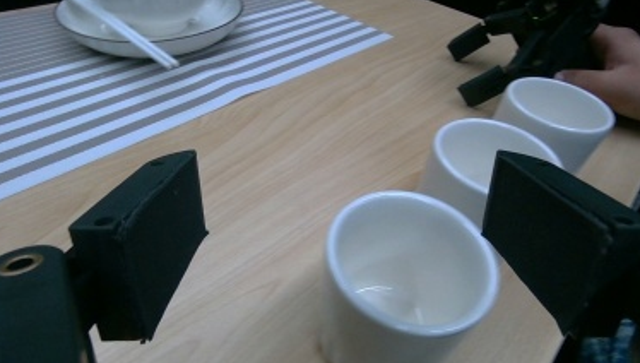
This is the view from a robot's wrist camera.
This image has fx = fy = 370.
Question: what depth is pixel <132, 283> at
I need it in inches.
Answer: About 2.7 in.

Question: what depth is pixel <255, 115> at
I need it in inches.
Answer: About 12.3 in.

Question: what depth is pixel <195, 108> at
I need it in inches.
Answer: About 12.3 in.

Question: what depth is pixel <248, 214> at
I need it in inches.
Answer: About 9.2 in.

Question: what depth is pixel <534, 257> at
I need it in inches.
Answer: About 3.3 in.

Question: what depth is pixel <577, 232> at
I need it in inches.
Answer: About 2.8 in.

